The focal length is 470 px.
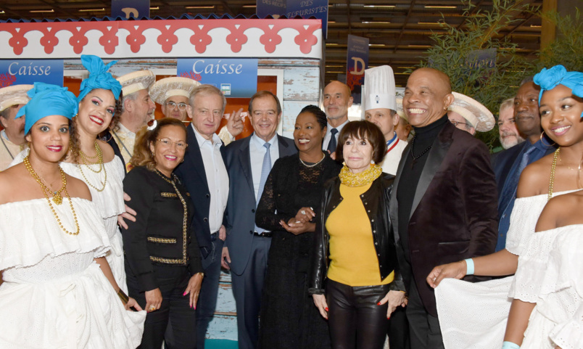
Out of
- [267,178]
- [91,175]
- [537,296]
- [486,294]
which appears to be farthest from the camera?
[267,178]

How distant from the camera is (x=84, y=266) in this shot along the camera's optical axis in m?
2.20

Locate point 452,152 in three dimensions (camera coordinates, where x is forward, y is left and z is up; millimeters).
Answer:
(2377, -809, 113)

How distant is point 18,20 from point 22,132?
6.08ft

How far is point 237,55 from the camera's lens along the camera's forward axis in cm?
470

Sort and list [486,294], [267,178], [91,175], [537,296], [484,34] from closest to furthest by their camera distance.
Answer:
[537,296]
[486,294]
[91,175]
[267,178]
[484,34]

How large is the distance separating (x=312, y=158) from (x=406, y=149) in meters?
0.75

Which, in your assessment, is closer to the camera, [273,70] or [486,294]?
[486,294]

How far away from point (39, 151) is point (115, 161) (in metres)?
0.75

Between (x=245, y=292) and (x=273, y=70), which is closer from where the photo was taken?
(x=245, y=292)

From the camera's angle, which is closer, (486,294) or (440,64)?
(486,294)

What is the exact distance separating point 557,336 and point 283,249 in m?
1.88

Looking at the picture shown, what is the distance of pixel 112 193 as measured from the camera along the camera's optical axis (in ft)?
8.66

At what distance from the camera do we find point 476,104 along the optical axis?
10.6 feet

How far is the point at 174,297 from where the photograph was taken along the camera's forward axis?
110 inches

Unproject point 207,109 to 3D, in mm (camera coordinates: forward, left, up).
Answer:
(3533, 630, 481)

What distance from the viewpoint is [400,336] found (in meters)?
3.18

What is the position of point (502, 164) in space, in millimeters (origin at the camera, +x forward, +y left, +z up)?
(3082, -1370, 66)

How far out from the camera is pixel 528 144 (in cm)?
290

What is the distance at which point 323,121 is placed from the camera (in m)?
3.36

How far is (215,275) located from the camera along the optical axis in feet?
11.4

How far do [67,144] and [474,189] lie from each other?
1.92m

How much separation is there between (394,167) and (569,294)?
2058 millimetres
